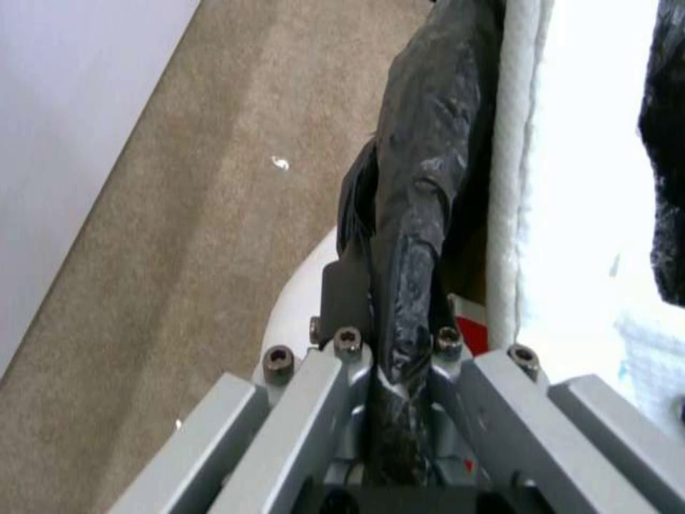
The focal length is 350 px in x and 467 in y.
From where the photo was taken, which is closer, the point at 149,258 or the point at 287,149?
the point at 149,258

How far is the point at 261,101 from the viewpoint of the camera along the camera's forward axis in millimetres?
655

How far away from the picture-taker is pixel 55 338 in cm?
44.0

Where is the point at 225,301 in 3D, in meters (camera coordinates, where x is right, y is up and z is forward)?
(-0.171, -0.048, 0.513)

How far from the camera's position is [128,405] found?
17.23 inches

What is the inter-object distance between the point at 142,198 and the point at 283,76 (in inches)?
12.57

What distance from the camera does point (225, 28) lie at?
68.9 centimetres

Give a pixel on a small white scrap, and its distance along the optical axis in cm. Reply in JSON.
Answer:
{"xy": [282, 165], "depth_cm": 62.3}

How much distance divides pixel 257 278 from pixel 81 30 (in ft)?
1.01

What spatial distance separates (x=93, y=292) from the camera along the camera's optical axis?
0.47 metres

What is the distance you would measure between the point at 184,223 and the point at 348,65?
17.06 inches

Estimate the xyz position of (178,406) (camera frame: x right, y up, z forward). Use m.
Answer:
(-0.213, -0.145, 0.452)

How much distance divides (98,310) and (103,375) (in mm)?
67

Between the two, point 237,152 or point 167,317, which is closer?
point 167,317

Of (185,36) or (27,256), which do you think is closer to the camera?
(27,256)

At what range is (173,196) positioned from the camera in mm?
544

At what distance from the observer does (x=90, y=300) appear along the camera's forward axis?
46.5 centimetres

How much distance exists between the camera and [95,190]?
1.600 feet
